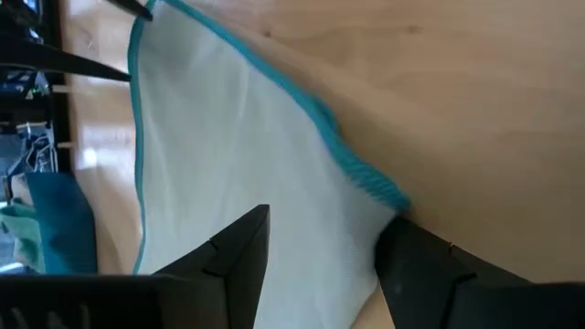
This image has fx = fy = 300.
In the left-right direction, how far is the cloth @ <240, 146> from the fingers in inches? Number only. Count right as positive. -> -1.6
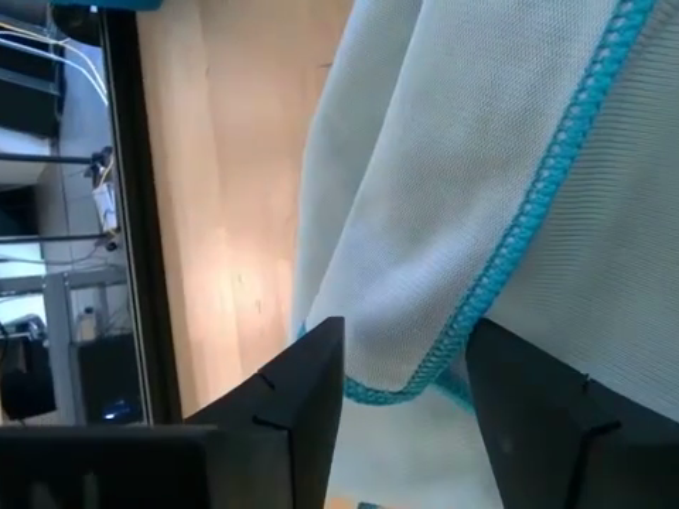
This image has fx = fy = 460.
In the left-right direction, how far is the cloth @ <560, 177> from the fingers in inches? Number only. Use signs: + is right. -> 1.2
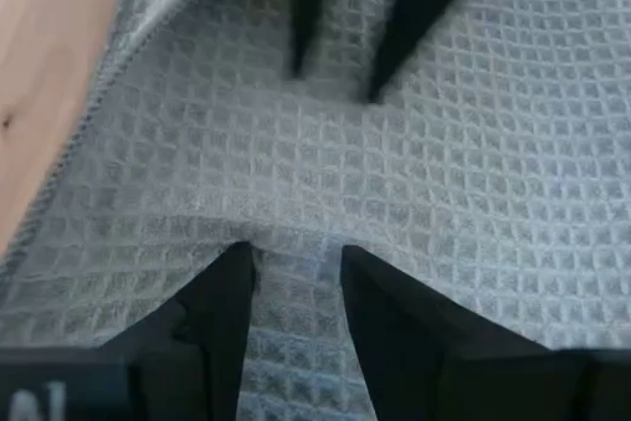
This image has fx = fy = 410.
In the left-right direction, how far is the grey cloth @ <487, 179> from the fingers in inches? Number only. Count right as positive. -> 2.2
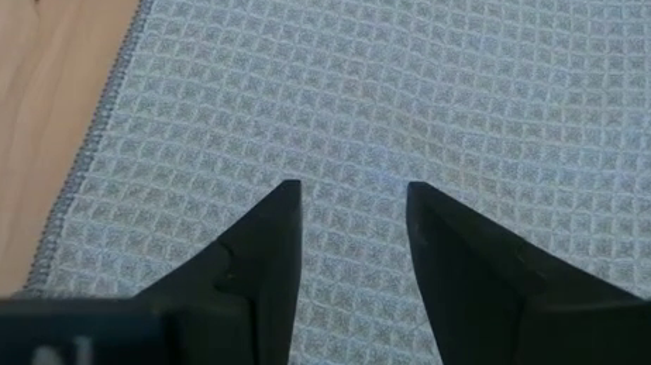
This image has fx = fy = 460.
In the left-right direction, how far is the grey cloth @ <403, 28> from the fingers in inches? Number only. Count right as positive. -> 0.8
